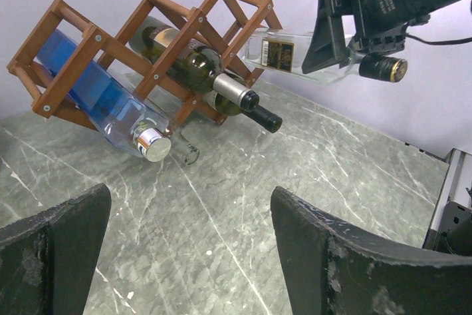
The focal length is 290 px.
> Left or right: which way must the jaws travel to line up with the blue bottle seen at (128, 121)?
left
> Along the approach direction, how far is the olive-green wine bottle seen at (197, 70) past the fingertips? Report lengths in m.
0.293 m
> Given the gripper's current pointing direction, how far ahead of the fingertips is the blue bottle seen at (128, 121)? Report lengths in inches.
6.2 in
